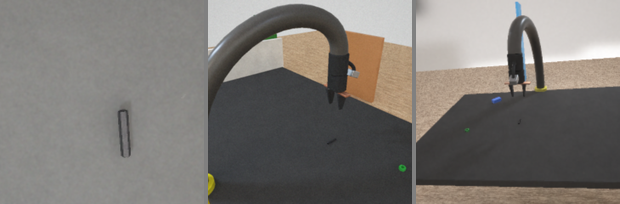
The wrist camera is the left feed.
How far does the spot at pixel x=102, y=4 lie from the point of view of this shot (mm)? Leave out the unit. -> 234
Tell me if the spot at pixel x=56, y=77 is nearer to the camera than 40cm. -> yes
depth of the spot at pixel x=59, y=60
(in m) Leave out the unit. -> 0.244
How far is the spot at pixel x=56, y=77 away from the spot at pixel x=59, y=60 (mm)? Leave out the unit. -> 15
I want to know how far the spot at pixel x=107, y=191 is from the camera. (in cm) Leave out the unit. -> 27.8
